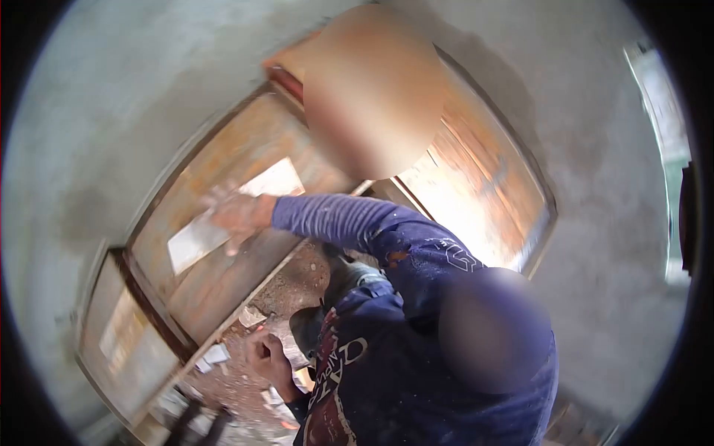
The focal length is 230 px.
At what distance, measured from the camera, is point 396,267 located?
260mm

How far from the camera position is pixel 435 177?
57.7 centimetres

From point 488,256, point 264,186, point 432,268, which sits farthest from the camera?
point 488,256

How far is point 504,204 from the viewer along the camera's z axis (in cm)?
60.5

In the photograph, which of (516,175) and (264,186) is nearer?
(264,186)

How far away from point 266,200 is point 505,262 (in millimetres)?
702

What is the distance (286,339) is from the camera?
130.5 cm

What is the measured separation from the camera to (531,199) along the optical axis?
2.046 ft

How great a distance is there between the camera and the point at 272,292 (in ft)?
4.39

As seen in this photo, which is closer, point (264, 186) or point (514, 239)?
point (264, 186)

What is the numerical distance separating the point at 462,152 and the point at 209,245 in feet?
2.52

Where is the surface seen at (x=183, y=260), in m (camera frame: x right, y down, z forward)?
(-0.494, 0.124, 0.541)

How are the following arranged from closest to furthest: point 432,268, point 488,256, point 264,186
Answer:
point 432,268 → point 264,186 → point 488,256

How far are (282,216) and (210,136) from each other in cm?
47.5

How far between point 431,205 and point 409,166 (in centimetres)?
11.7

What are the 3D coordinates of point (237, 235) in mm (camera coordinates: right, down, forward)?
(-216, 33, 407)

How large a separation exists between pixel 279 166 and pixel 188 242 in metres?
0.36

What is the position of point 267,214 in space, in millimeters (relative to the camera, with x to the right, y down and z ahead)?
(-141, -7, 379)

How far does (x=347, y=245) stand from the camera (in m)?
0.34

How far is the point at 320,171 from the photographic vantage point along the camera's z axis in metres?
0.64

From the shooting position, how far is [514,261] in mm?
605

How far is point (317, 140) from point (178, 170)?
0.48m

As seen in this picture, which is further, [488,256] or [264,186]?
[488,256]
